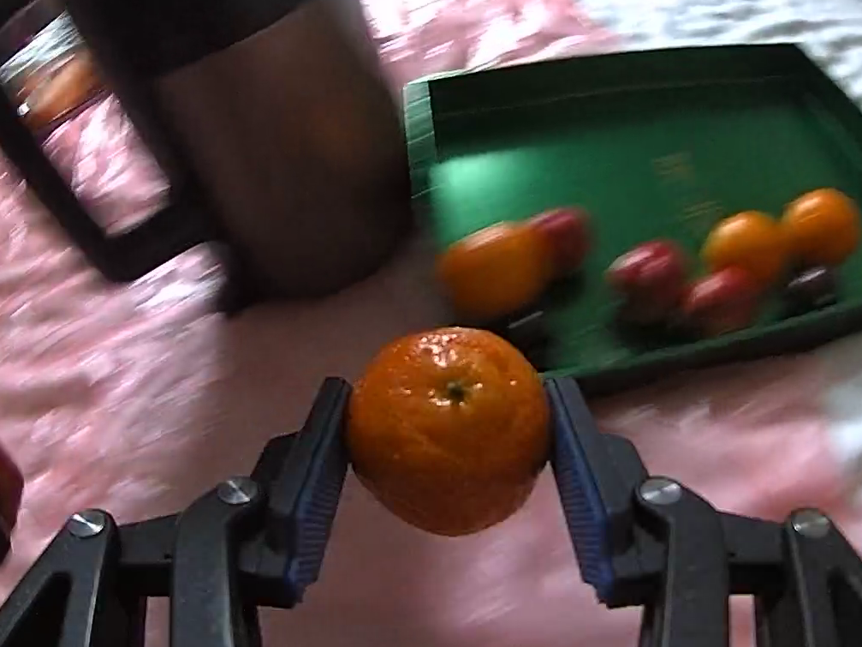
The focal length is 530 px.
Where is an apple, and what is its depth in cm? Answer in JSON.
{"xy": [564, 230], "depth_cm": 23.7}
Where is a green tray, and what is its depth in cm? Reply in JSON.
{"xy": [659, 140], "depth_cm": 30.8}
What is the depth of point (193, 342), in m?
0.249
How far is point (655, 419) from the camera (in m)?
0.183
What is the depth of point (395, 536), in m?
0.165
